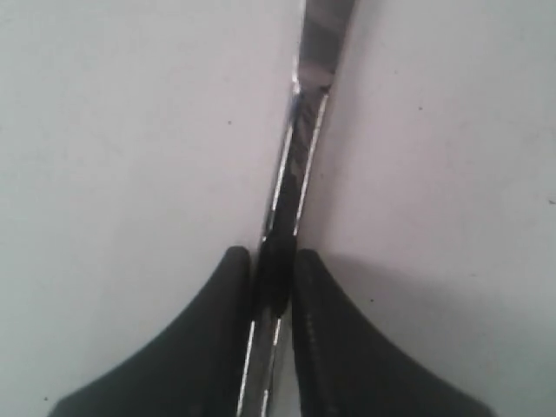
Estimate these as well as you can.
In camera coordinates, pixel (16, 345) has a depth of 13.0 cm.
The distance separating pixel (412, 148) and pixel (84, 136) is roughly 9.6 cm.
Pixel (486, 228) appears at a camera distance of 13.3 cm.
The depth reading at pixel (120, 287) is 13.0 cm.
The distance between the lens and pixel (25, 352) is 13.0 cm.
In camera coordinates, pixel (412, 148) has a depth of 12.8 cm.
